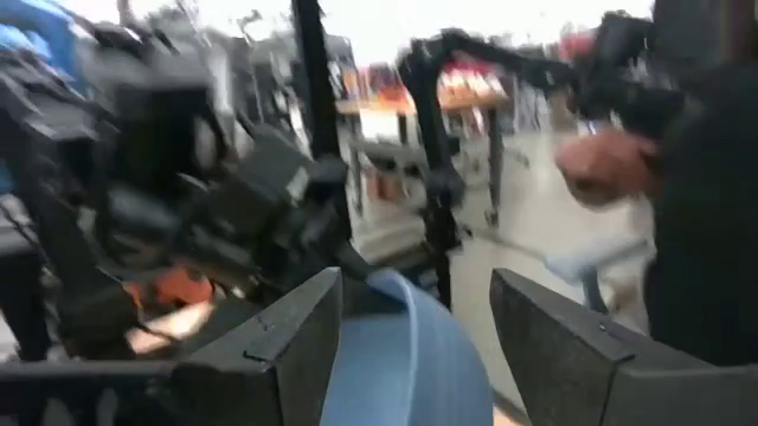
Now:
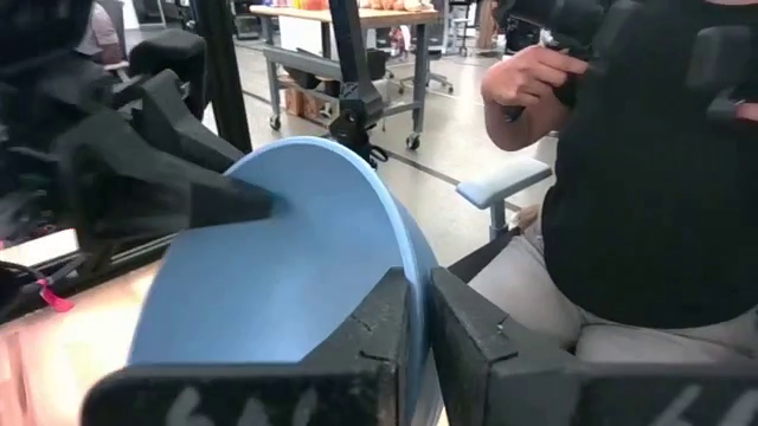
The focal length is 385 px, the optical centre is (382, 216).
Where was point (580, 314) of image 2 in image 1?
hidden
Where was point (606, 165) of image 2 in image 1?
[710, 233]
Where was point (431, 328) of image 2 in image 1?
on the gripper
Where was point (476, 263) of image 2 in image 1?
hidden
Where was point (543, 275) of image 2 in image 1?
hidden
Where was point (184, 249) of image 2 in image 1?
hidden
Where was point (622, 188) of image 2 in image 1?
[734, 258]
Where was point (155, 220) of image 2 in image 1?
moved
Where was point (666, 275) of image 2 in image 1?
out of view
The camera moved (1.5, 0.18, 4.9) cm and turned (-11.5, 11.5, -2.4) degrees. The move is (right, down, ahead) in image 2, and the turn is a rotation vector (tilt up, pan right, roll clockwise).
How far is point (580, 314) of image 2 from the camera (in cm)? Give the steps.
In image 1: hidden, so can't triangulate
Estimated depth ≈ 70.8 cm
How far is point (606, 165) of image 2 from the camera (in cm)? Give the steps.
In image 1: (710, 233)
Lens distortion: small
Without the rotation = (710, 233) rotated by (11.5, -11.5, 2.4) degrees = (597, 168)
Parallax in x = 597 - 606 = -9 px, too small to triangulate
Estimated depth ≈ 57.2 cm
